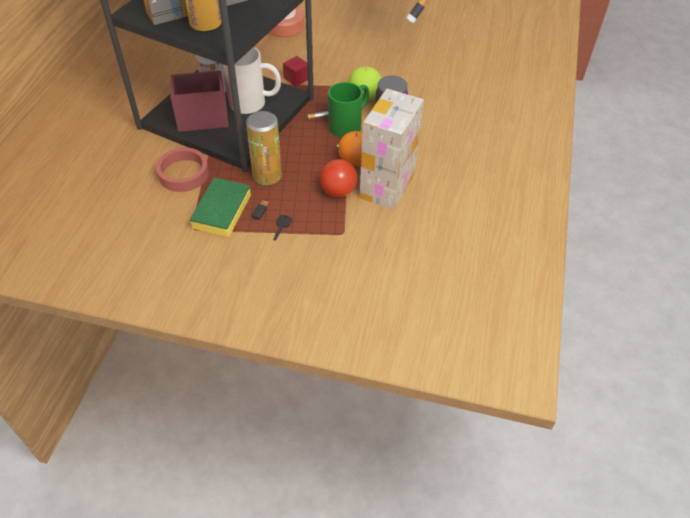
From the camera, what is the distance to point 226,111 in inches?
52.08

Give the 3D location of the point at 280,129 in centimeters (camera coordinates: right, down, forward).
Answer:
(-12.6, -25.3, 133.0)

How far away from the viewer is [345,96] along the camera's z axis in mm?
1324

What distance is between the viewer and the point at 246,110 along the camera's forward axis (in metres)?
1.338

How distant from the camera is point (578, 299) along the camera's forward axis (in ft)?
6.716

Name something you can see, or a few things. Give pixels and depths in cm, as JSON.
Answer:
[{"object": "box", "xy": [389, 147], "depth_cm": 110.3}]

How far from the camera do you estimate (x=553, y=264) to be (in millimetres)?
1134

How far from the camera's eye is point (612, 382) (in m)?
1.871

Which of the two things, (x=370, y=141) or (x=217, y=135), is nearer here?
(x=370, y=141)

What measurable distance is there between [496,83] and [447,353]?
68.7 centimetres

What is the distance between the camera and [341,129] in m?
1.309

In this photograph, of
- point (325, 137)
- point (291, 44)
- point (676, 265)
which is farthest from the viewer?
point (676, 265)

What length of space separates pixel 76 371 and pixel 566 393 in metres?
1.303

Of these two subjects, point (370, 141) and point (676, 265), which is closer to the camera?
point (370, 141)

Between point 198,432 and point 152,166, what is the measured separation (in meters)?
0.794

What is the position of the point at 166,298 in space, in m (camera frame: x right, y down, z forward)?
(-0.284, 0.062, 1.079)

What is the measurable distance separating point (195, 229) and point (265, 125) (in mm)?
215

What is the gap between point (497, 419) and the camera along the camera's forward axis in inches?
70.73
